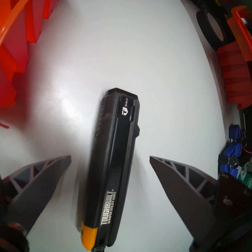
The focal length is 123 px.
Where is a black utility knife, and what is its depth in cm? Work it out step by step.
Pixel: (114, 158)
Endpoints: (88, 166), (129, 175)
Span in pixels = √((129 − 88)² + (175 − 166)²) = 42 px
Physical span ≈ 3.9 cm
Depth = focal length × physical span ÷ span in pixels = 123 × 3.9 ÷ 42 = 11.4 cm
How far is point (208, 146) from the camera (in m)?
0.218
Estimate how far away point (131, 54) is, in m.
0.145
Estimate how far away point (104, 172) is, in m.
0.104
